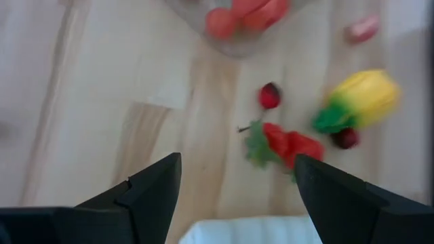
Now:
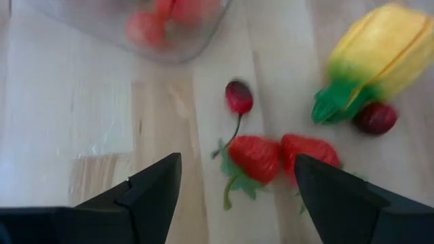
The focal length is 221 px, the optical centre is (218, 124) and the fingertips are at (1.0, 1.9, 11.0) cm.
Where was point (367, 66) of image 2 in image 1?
[357, 104]
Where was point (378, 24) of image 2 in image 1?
[370, 80]
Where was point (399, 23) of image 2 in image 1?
[381, 85]
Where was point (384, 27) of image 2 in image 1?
[373, 83]
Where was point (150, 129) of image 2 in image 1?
[198, 98]
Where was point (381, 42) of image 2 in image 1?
[369, 92]
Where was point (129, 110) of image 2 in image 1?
[186, 78]
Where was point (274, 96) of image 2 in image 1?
[290, 102]
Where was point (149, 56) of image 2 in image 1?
[213, 44]
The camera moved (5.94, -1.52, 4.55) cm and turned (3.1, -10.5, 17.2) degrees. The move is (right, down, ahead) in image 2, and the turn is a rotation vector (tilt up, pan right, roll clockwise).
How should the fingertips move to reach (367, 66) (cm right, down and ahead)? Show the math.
Match in image 1: (357, 104)
Lens distortion: small
Without the rotation = (357, 104) rotated by (-3.1, 10.5, -17.2) degrees = (406, 62)
Shift in x = 406 - 367 = 39 px
Pixels from centre = 406 - 218 = 188 px
Depth = (focal length × move right - pixels from centre × move ahead) / shift = (221 × 5.94 - 188 × 4.55) / 39 = (1312.74 - 855.4) / 39 = 457.34 / 39 = 11.7 cm
Right of the camera = (x - centre x) × depth / focal length = (367 - 218) × 11.7 / 221 = 7.9 cm
Down from the camera = (y - centre y) × depth / focal length = (66 - 124) × 11.7 / 221 = -3.1 cm
Offset = (right, down, depth) - fingertips = (7.9, -3.1, 11.7) - (1.0, 1.9, 11.0) = (6.9, -5.0, 0.7) cm
If I closed now, would that point be between the fingertips? no
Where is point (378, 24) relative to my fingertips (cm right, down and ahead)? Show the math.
Match in image 1: (370, 80)
Lens distortion: small
Without the rotation = (370, 80) rotated by (-3.1, 10.5, -17.2) degrees = (413, 31)
Shift in x = 413 - 378 = 35 px
Pixels from centre = 413 - 218 = 195 px
Depth = (focal length × move right - pixels from centre × move ahead) / shift = (221 × 5.94 - 195 × 4.55) / 35 = (1312.74 - 887.25) / 35 = 425.49 / 35 = 12.2 cm
Right of the camera ≈ 9.0 cm
Down from the camera ≈ -5.6 cm
Offset = (right, down, depth) - fingertips = (9.0, -5.6, 12.2) - (1.0, 1.9, 11.0) = (8.0, -7.5, 1.2) cm
If I closed now, would that point be between the fingertips? no
